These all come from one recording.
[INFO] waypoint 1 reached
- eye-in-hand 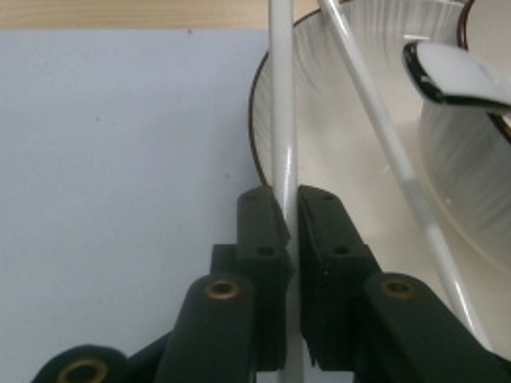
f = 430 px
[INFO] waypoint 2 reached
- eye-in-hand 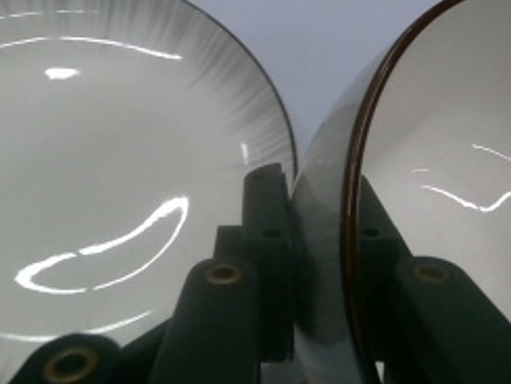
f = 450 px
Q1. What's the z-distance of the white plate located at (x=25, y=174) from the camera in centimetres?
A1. 18.7 centimeters.

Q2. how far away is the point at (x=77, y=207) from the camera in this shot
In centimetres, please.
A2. 18.8 centimeters.

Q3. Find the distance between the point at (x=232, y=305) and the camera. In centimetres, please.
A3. 6.5 centimeters.

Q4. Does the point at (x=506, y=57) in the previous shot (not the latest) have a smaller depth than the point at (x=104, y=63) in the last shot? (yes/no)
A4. Yes.

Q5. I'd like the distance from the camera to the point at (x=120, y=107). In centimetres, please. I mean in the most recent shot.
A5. 21.3 centimeters.

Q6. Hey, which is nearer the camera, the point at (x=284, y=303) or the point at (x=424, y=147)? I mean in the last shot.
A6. The point at (x=284, y=303).

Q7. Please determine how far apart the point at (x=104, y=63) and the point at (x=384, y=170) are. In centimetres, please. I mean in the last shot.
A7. 14.3 centimeters.

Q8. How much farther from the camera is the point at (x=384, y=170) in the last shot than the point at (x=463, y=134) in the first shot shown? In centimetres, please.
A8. 4.9 centimeters.

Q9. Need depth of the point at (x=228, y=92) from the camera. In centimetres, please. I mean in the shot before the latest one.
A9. 19.8 centimeters.

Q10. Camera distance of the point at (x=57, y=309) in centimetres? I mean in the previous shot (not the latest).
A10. 13.5 centimeters.

